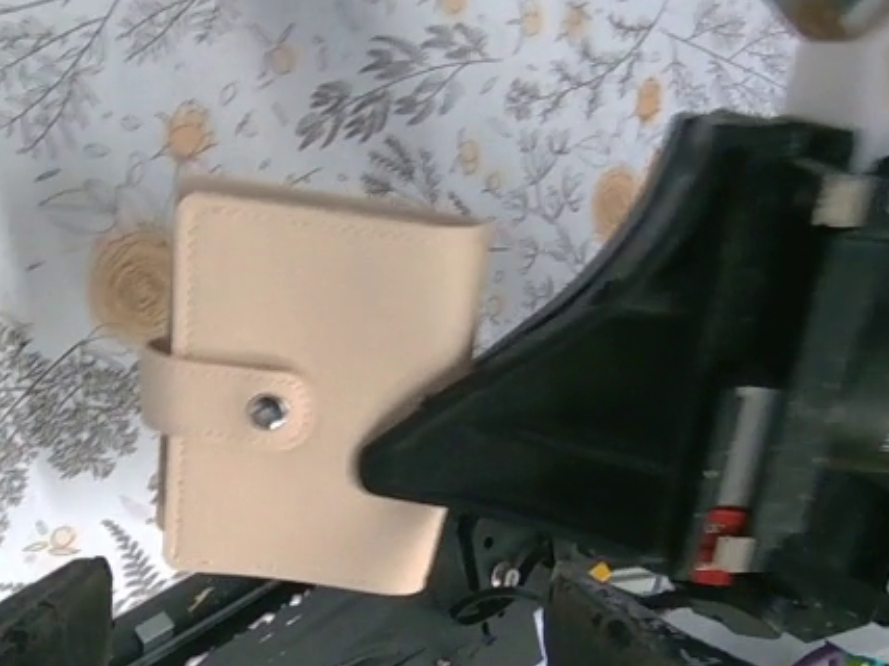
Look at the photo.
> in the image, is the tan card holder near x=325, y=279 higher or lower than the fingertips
higher
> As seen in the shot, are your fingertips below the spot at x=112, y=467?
yes
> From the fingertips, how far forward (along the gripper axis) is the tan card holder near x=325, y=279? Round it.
4 in
